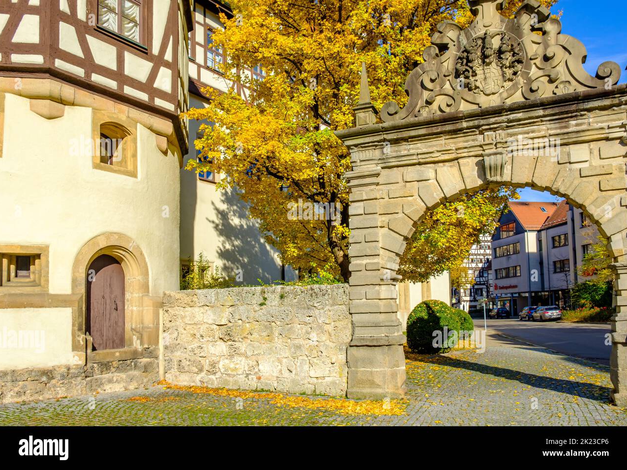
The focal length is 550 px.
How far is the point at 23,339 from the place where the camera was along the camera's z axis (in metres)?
9.81

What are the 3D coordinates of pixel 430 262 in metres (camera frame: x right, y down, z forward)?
(2.84, 0.66, 13.40)

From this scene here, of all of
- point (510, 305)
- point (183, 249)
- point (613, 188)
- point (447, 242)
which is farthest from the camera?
point (510, 305)

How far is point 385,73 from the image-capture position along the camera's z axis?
11.8 m

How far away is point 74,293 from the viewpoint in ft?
34.0

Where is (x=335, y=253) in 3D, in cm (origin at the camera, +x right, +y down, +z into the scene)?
(50, 43, 1237)

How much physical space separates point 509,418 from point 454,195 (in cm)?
363

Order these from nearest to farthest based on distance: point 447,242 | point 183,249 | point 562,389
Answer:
1. point 562,389
2. point 447,242
3. point 183,249

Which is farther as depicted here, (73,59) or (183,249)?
(183,249)

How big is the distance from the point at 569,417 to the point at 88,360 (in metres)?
8.23

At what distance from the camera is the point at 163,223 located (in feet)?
40.0

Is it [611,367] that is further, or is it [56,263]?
[56,263]

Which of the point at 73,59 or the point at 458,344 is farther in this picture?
the point at 458,344

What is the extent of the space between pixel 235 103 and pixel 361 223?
4361 mm

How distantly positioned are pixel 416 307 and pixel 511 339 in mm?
9048

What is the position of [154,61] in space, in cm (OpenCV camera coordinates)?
(-348, -378, 1202)

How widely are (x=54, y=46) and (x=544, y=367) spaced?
12.6 meters

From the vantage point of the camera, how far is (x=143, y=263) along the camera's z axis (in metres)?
11.5

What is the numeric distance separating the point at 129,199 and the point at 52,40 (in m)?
3.25

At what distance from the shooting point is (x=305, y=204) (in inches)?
491

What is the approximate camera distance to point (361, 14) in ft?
36.4

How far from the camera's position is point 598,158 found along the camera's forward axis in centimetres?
838

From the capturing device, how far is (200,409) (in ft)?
28.9
